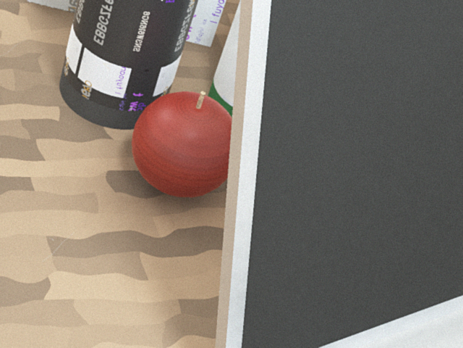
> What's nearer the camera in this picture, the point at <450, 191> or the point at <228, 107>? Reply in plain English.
Of the point at <450, 191> and the point at <228, 107>, the lower depth value goes to the point at <450, 191>.
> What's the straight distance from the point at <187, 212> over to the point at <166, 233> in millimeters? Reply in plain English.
The vector from the point at <187, 212> to the point at <166, 233> has a length of 23 mm.
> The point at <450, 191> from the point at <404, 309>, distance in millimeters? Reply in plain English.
The direct distance between the point at <450, 191> and the point at <404, 309> works out to 66 mm.
